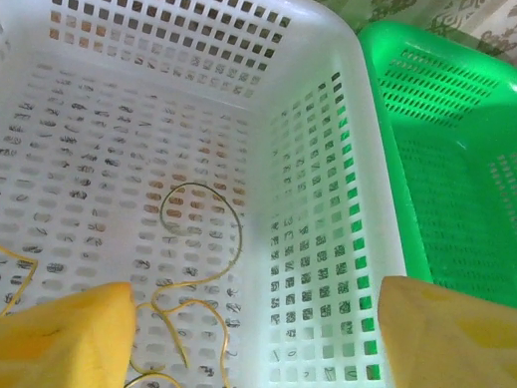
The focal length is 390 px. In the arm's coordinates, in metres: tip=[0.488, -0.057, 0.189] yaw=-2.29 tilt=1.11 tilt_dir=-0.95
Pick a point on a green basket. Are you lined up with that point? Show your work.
Green basket: pixel (472, 132)
Spot straight below the gripper: (140, 371)
Error right in the picture ≈ 0.332 m
Error up in the picture ≈ 0.247 m
Picture right, in the arm's axes = (cos(yaw), sin(yaw)) = (cos(-2.29), sin(-2.29)) = (-0.659, -0.752)
Picture up, in the arm's axes = (-sin(yaw), cos(yaw)) = (0.752, -0.659)
Move = error right × picture right + error up × picture up = 0.332 × (-0.659, -0.752) + 0.247 × (0.752, -0.659) = (-0.033, -0.412) m
New position = tip + move = (0.488, -0.057) + (-0.033, -0.412) = (0.455, -0.469) m
Distance to move = √((-0.033)² + (-0.412)²) = 0.413 m
Lined up (within 0.02 m)? 0.413 ≥ 0.02, so no
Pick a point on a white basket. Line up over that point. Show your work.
White basket: pixel (112, 66)
Spot straight below the gripper: (140, 371)
Error right in the picture ≈ -0.055 m
Error up in the picture ≈ 0.207 m
Picture right, in the arm's axes = (cos(yaw), sin(yaw)) = (cos(-2.29), sin(-2.29)) = (-0.659, -0.752)
Picture up, in the arm's axes = (-sin(yaw), cos(yaw)) = (0.752, -0.659)
Move = error right × picture right + error up × picture up = -0.055 × (-0.659, -0.752) + 0.207 × (0.752, -0.659) = (0.192, -0.095) m
New position = tip + move = (0.488, -0.057) + (0.192, -0.095) = (0.680, -0.152) m
Distance to move = √(0.192² + (-0.095)²) = 0.214 m
Lined up before moving (within 0.02 m)? 0.214 ≥ 0.02, so no
